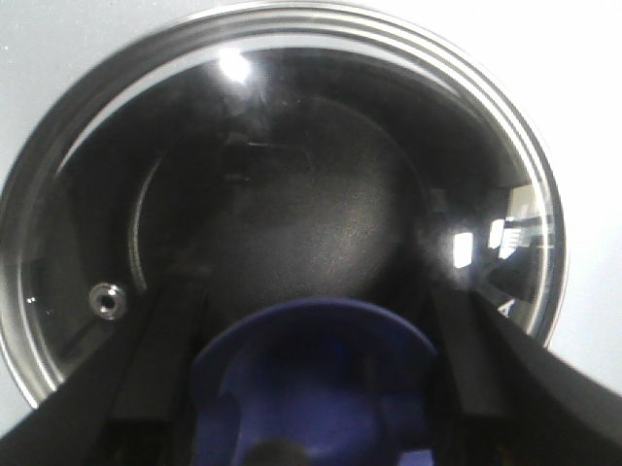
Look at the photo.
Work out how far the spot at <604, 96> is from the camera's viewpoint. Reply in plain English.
Looks like 24.0 centimetres.
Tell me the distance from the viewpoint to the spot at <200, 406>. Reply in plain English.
About 10.1 centimetres.
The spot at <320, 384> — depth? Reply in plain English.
10.9 centimetres, roughly.
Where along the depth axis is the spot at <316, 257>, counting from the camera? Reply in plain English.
23.8 centimetres, roughly.
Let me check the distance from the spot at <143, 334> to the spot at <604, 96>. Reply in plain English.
approx 24.4 centimetres
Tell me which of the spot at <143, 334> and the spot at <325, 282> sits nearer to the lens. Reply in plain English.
The spot at <143, 334> is nearer the lens.
